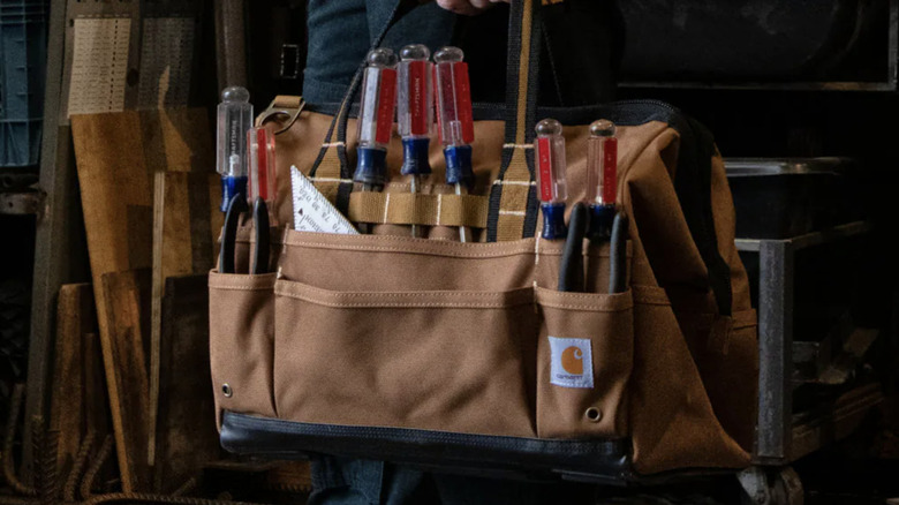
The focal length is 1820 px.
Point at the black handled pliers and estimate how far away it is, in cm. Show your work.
Position in the image: (258, 233)
Opposite edges: (246, 197), (250, 273)
Span in the image = sqrt((250 - 246)**2 + (273 - 197)**2) = 76 px
Physical span ~ 6.3 cm
Depth = focal length * physical span / span in the image = 1820 * 6.3 / 76 = 150.9 cm
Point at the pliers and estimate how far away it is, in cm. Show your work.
Position in the image: (576, 253)
Opposite edges: (582, 291), (586, 205)
Span in the image = sqrt((586 - 582)**2 + (291 - 205)**2) = 86 px
Physical span ~ 6.5 cm
Depth = focal length * physical span / span in the image = 1820 * 6.5 / 86 = 137.6 cm
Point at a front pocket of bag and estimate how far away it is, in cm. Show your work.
Position in the image: (406, 359)
Opposite edges: (277, 349), (533, 366)
Span in the image = sqrt((533 - 277)**2 + (366 - 349)**2) = 257 px
Physical span ~ 20.2 cm
Depth = focal length * physical span / span in the image = 1820 * 20.2 / 257 = 143.1 cm
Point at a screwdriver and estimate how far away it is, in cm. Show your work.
Position in the image: (454, 120)
Opposite edges: (447, 46), (466, 240)
Span in the image = sqrt((466 - 447)**2 + (240 - 46)**2) = 195 px
Physical span ~ 15.5 cm
Depth = focal length * physical span / span in the image = 1820 * 15.5 / 195 = 144.7 cm
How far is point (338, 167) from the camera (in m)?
1.516
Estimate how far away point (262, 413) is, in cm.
150.5
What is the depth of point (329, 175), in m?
1.516
